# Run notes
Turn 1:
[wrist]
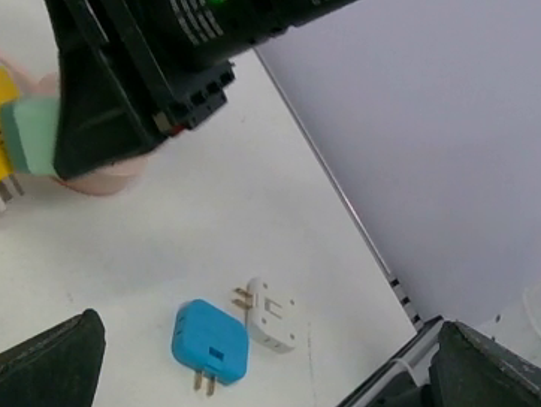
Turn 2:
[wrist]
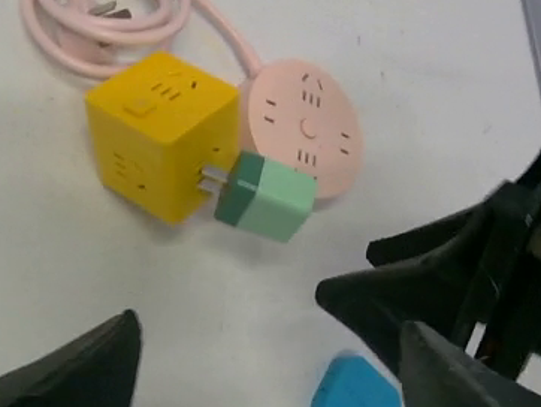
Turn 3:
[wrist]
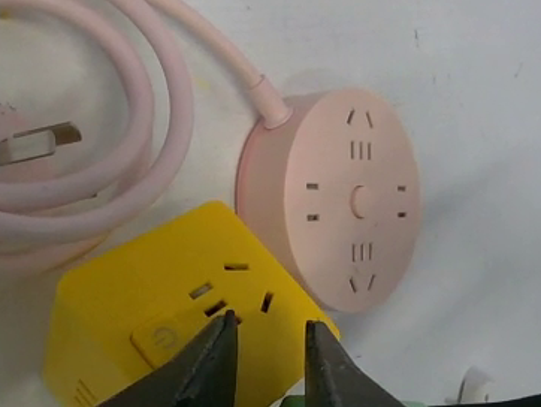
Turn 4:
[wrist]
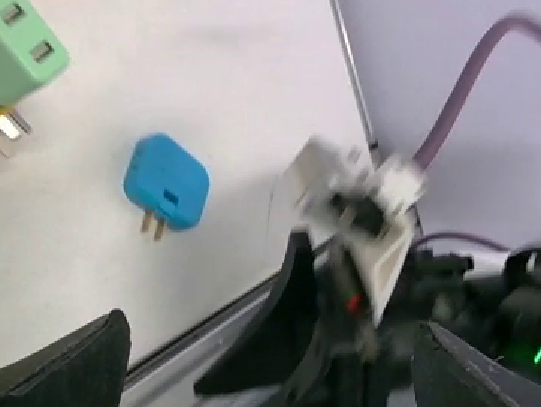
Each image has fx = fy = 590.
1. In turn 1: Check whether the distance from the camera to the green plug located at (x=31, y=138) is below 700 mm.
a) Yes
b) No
a) Yes
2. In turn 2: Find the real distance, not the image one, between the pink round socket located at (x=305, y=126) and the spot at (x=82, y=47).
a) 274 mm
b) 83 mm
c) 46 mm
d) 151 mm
d) 151 mm
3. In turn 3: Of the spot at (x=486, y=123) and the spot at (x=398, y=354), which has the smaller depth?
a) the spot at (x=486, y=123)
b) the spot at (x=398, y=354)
b) the spot at (x=398, y=354)
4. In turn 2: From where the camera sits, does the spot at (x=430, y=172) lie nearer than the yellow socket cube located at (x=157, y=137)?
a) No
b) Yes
a) No
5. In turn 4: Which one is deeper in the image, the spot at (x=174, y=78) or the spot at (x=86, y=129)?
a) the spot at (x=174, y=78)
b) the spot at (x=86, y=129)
a) the spot at (x=174, y=78)
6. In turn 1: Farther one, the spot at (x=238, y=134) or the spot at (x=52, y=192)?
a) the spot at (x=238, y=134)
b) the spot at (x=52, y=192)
a) the spot at (x=238, y=134)
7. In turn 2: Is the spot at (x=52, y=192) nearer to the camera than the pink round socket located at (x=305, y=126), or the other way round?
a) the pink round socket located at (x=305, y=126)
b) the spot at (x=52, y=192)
b) the spot at (x=52, y=192)
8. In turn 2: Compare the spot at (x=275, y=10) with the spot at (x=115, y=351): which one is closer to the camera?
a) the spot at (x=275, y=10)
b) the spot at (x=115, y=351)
b) the spot at (x=115, y=351)
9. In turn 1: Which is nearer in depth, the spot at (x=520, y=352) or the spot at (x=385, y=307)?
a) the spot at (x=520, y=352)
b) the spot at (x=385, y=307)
a) the spot at (x=520, y=352)
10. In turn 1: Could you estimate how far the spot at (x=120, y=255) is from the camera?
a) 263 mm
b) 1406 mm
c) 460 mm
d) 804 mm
c) 460 mm
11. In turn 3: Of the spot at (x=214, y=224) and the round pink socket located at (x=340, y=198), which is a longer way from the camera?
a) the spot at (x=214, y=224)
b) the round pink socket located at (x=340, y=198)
b) the round pink socket located at (x=340, y=198)
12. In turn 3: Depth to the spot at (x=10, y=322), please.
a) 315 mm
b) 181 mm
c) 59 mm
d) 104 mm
b) 181 mm
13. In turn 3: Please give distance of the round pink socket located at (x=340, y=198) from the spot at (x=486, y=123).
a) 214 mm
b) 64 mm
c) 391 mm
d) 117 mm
a) 214 mm
